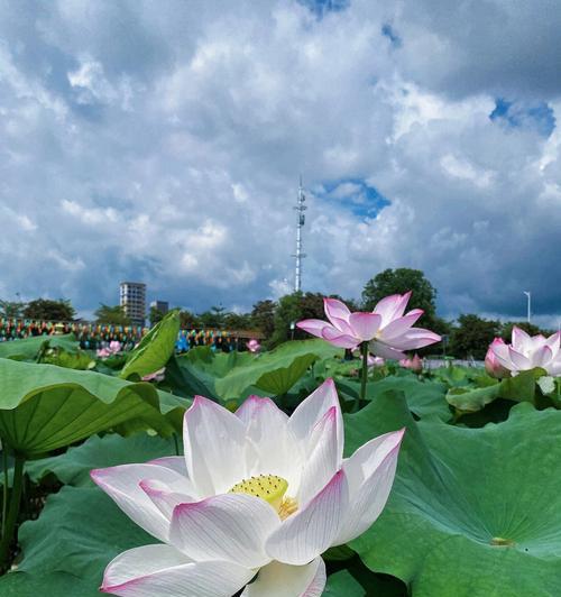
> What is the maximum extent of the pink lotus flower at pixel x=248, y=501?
234 mm or so.
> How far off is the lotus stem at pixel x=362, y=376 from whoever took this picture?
It's roughly 1183 mm from the lens.
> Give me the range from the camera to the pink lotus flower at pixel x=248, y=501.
About 637 mm from the camera.
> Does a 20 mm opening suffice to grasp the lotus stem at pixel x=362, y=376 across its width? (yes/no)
Yes.
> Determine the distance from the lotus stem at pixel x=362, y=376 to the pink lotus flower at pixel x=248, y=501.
Close to 563 mm.
